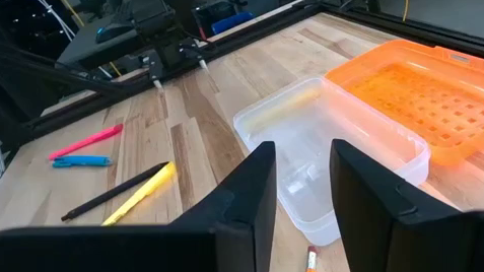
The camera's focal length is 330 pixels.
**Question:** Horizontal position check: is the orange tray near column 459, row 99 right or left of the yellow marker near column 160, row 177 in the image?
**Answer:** Right.

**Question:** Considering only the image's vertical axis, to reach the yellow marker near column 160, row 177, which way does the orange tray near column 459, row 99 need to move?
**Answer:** Down.

